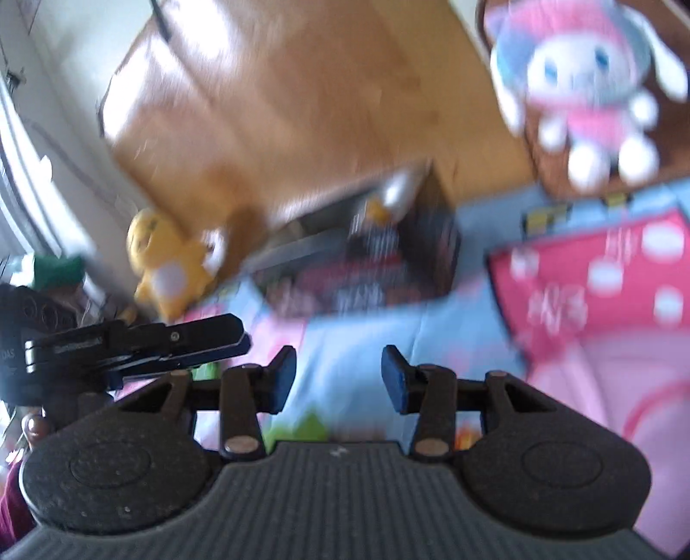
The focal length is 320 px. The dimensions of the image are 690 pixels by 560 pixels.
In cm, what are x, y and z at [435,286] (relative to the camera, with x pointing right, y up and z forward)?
(7.3, -0.7, 22.8)

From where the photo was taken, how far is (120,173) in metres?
0.648

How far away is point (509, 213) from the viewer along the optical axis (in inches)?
11.42

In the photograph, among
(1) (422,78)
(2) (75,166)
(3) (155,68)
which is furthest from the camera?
(2) (75,166)

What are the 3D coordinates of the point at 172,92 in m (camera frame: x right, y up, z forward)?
(-0.300, 0.339, 0.467)

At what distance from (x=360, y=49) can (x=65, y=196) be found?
77.9cm

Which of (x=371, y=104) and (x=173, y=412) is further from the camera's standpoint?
(x=371, y=104)

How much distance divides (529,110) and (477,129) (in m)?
0.118

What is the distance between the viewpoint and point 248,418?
65 millimetres

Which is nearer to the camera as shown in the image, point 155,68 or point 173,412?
point 173,412

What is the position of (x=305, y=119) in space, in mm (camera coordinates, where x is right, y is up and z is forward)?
(-44, 232, 436)

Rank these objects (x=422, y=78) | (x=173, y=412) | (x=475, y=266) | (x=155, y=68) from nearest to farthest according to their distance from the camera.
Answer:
(x=173, y=412)
(x=475, y=266)
(x=422, y=78)
(x=155, y=68)

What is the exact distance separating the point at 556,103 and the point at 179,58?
22.02 inches

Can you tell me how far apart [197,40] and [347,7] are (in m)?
0.259

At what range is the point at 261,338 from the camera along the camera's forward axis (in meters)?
0.347

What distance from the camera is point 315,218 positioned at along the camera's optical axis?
15.33 inches

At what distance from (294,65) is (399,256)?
1.114 feet

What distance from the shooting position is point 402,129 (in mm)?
395

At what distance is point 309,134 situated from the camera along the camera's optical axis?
0.451 m

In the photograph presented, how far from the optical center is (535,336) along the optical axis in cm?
16.3

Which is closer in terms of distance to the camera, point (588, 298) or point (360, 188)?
point (588, 298)

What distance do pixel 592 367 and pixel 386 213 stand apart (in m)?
0.168

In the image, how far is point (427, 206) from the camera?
0.775 feet
